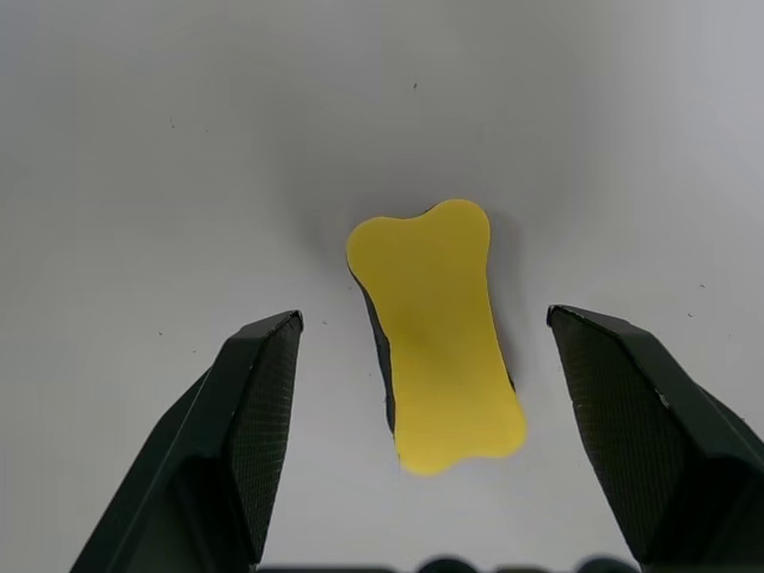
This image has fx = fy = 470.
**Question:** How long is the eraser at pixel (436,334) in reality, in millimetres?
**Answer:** 65

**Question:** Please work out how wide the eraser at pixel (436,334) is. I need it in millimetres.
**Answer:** 32

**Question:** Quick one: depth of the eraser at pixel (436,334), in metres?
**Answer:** 0.121

